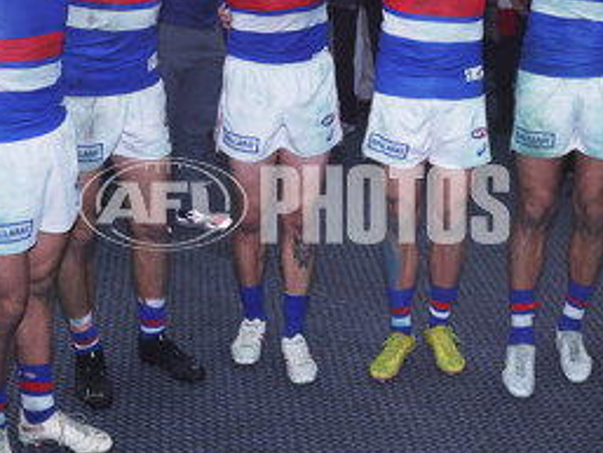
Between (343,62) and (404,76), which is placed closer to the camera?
(404,76)

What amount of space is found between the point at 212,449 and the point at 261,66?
3.91 feet

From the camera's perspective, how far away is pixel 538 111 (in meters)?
3.38

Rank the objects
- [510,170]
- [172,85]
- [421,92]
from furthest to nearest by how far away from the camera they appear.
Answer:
[510,170] → [172,85] → [421,92]

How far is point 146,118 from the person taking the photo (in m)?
3.26

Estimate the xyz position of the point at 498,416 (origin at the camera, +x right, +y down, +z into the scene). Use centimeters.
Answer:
(63, 61, 343)

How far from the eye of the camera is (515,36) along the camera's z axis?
6244mm

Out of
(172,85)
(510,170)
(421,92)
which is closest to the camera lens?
(421,92)

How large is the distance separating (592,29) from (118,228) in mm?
2498

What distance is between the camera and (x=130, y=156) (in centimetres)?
330

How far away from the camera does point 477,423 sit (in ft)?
11.1

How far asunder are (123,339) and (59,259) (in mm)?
980

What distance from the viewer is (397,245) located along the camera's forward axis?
361 cm

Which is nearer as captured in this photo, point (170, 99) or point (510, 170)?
point (170, 99)

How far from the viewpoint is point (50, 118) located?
2.80 metres

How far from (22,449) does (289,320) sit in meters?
0.99

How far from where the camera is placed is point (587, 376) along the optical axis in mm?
3662

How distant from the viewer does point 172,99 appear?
15.6 feet

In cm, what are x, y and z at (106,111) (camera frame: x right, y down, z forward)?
(-59, -35, 320)

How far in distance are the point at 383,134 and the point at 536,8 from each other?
627 mm

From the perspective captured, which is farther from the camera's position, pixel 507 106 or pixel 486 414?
pixel 507 106

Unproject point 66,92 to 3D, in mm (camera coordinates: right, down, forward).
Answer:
(-708, -404, 3193)

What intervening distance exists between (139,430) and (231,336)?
72cm
